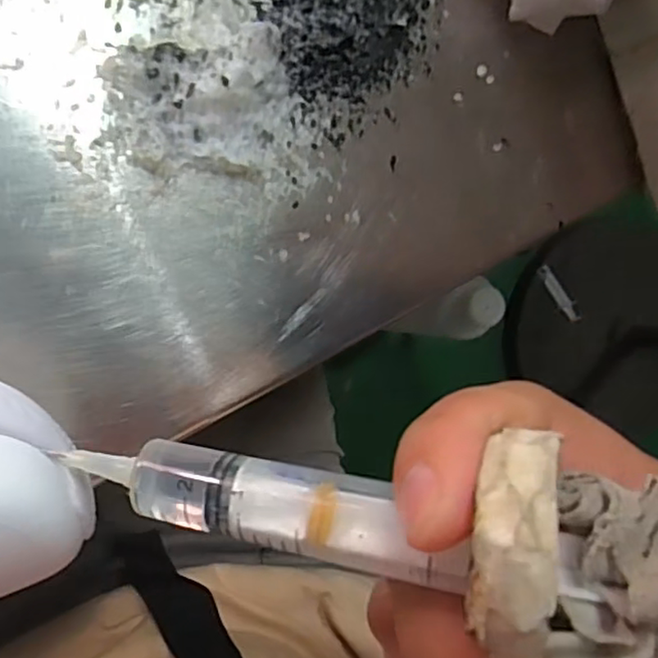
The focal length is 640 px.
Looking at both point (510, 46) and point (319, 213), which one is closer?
point (319, 213)

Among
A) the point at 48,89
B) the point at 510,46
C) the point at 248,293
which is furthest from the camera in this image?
the point at 510,46

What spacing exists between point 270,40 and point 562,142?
0.137 meters

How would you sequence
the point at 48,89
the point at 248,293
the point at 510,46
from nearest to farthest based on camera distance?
the point at 48,89, the point at 248,293, the point at 510,46

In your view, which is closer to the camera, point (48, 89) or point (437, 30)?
point (48, 89)

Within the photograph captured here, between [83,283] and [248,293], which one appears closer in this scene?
[83,283]

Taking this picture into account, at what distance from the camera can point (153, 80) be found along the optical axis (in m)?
0.215

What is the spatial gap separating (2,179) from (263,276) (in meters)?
0.099

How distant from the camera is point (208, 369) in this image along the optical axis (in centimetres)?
23.5

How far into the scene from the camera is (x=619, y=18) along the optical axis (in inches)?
11.17

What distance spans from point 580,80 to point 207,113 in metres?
0.167

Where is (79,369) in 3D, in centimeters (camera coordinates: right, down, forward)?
(-8.9, 1.4, 21.3)

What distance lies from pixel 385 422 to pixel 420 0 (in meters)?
0.900

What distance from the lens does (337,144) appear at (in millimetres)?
250

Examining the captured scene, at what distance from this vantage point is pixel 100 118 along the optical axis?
21.3cm

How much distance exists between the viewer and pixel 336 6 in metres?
0.239

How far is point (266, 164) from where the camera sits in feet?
0.780

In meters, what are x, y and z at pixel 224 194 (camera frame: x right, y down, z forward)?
(-0.040, -0.049, 0.231)

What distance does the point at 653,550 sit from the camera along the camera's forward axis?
10.6 cm

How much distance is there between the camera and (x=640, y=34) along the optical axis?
0.281 metres

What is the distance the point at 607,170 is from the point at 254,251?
0.534ft

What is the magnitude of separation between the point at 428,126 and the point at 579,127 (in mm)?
73

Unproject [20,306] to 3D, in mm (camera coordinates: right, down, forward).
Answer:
(-107, -8, 204)
